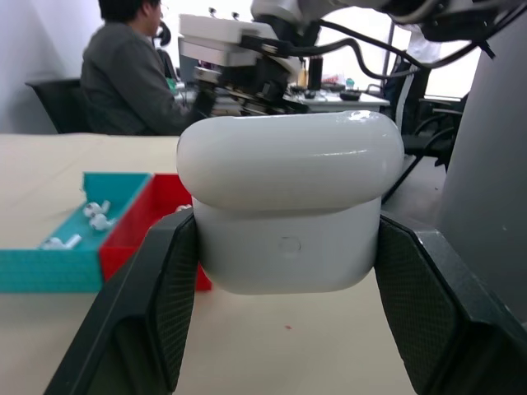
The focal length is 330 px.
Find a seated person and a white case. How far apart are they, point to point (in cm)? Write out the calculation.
Seated person: at (128, 78), depth ≈ 96.5 cm
White case: at (288, 206), depth ≈ 7.7 cm
Gap in the image plane ≈ 54.1 cm
Depth gap = 96.5 - 7.7 = 88.8 cm
Total distance = √(gap in the image plane² + depth gap²) = √(54.1² + 88.8²) = 104.0 cm
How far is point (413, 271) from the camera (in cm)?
7.1
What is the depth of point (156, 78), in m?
1.006
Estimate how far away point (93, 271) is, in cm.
23.8
